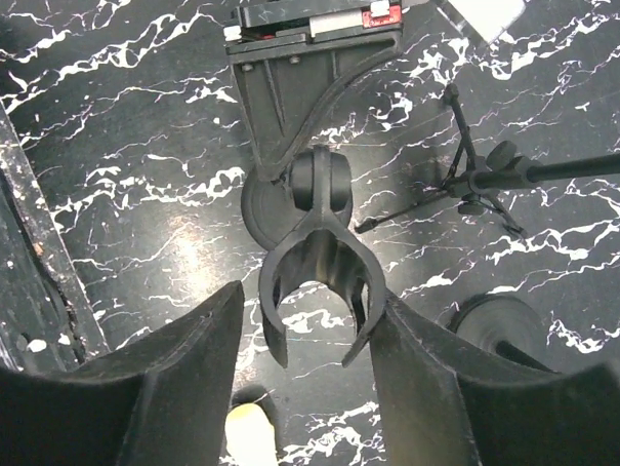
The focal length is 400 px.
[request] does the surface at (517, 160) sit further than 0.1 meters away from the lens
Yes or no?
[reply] yes
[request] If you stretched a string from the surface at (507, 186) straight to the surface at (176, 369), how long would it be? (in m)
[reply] 0.286 meters
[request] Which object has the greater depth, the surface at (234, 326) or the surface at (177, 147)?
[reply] the surface at (177, 147)
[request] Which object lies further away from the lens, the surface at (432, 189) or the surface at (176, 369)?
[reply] the surface at (432, 189)
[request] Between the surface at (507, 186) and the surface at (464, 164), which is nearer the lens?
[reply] the surface at (507, 186)
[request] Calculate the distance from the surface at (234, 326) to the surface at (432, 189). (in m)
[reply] 0.349 meters
